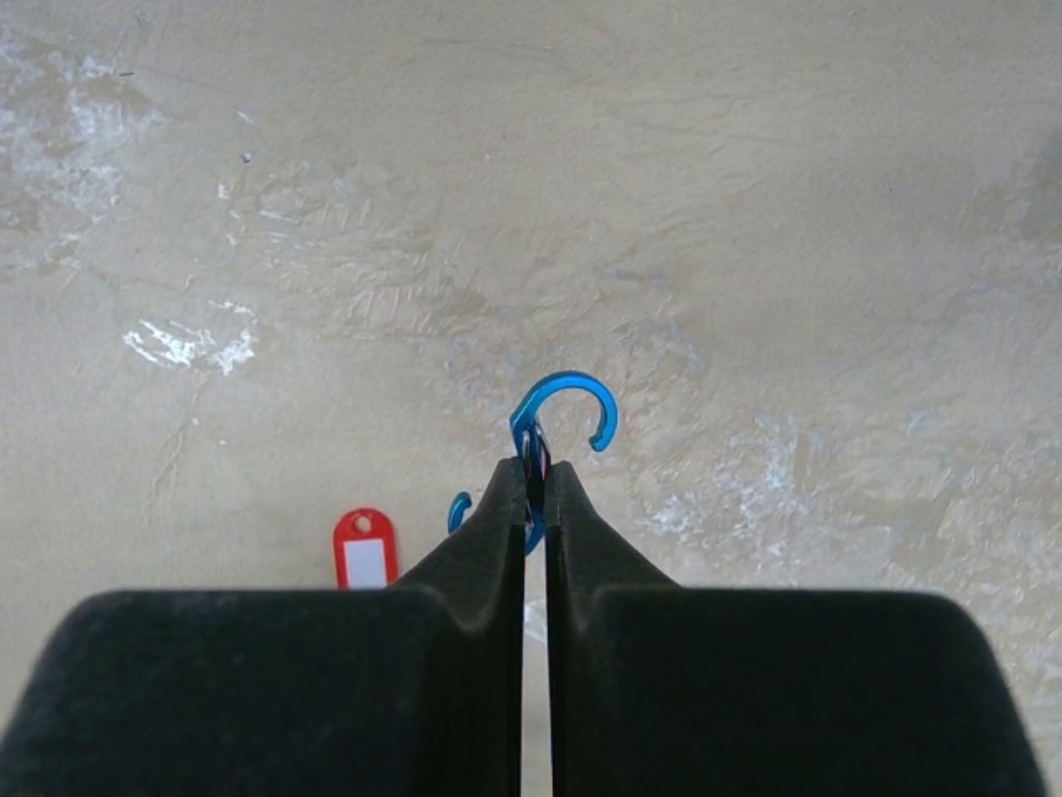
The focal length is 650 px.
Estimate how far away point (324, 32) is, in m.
0.213
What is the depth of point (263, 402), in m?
0.234
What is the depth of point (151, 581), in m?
0.245
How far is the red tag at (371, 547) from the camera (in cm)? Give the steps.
Physical span ≈ 2.3 cm
Endpoints: (334, 550), (395, 546)
Apparent span = √((395 - 334)² + (550 - 546)²) = 61 px
Depth = focal length × physical span / apparent span = 650 × 2.3 / 61 = 24.5 cm
